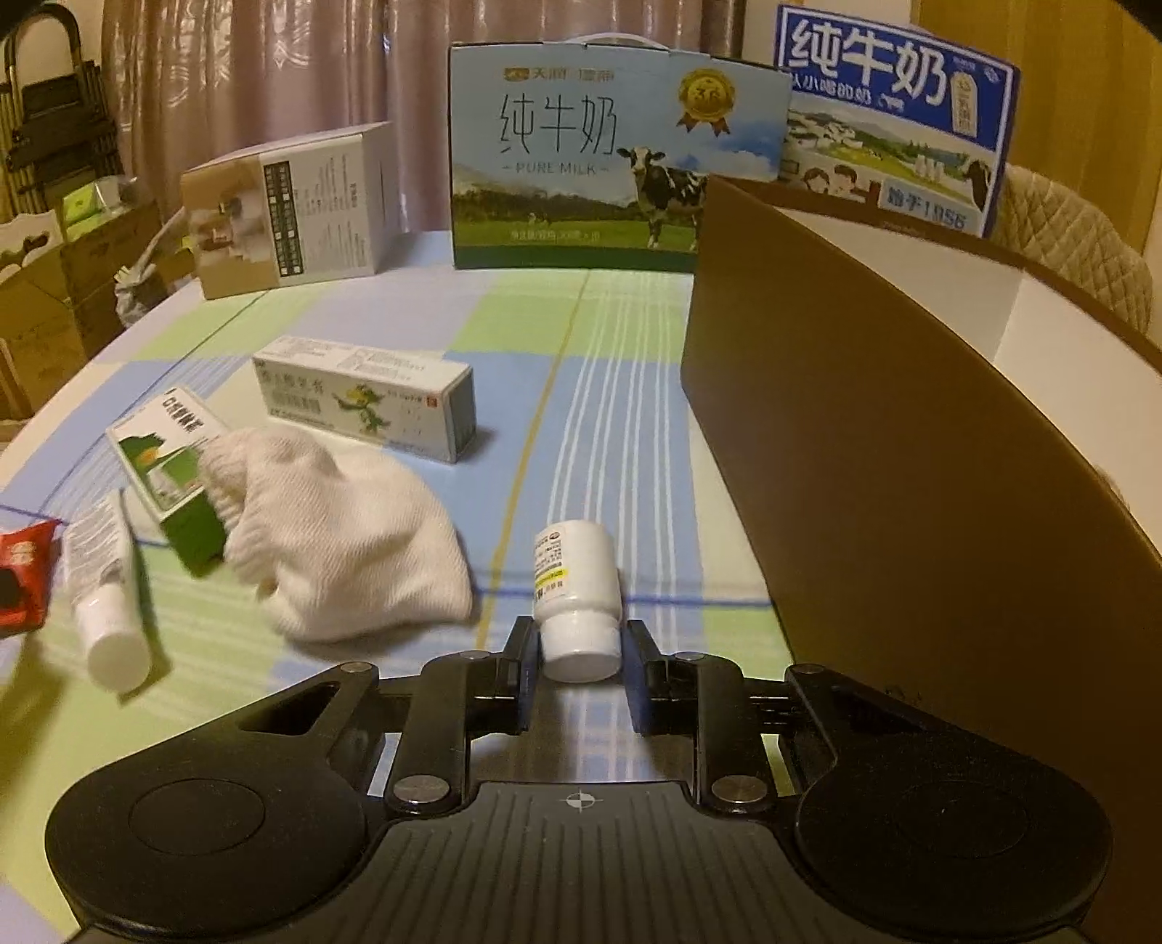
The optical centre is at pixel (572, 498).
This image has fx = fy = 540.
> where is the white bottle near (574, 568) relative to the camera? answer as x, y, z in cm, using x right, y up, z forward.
(-0.1, -1.8, 14.6)
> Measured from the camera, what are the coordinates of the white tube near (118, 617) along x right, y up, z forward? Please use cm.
(-16.2, -4.0, 13.7)
